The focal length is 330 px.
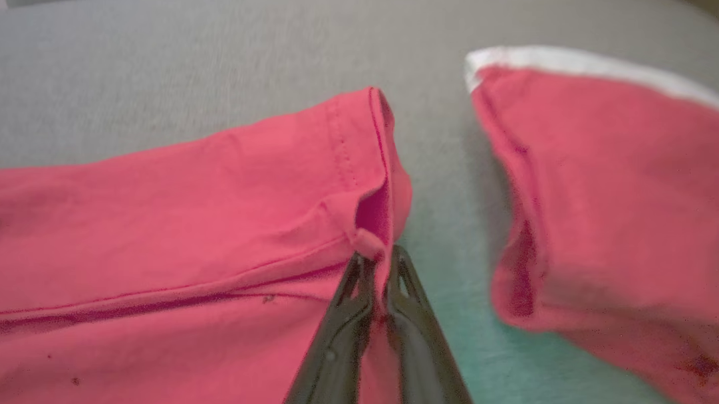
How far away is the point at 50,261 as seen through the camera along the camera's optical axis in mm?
136

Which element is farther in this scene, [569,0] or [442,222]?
[569,0]

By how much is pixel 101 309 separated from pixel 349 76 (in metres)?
0.18

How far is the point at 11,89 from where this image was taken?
23.2cm

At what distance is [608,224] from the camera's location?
0.10 meters

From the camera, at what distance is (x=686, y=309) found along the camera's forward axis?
9.2 cm

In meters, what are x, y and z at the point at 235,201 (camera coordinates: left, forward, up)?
(0.056, 0.151, 0.000)

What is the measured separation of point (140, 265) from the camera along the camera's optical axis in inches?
5.27

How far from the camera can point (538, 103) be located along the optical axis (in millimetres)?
142

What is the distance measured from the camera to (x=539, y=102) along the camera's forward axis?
0.14 m

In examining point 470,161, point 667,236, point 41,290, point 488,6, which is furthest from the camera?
point 488,6

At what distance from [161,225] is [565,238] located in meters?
0.16

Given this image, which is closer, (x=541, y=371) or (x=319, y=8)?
(x=541, y=371)

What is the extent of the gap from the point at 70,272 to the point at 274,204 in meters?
0.09

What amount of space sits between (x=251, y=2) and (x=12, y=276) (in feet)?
0.82

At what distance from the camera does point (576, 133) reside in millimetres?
126

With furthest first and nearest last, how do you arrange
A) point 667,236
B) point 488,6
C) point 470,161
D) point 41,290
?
point 488,6 → point 470,161 → point 41,290 → point 667,236

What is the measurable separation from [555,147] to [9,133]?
0.994 feet

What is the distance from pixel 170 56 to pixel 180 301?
0.19 metres

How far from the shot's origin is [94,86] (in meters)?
0.23

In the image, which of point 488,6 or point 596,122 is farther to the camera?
point 488,6

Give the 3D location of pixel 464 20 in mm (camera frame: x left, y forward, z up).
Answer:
(-80, 255, 138)

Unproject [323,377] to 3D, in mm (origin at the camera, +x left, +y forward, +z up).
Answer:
(7, 59, -33)
